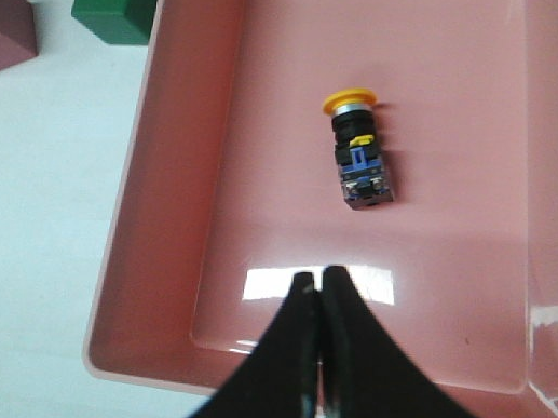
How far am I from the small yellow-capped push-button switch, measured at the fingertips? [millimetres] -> 205
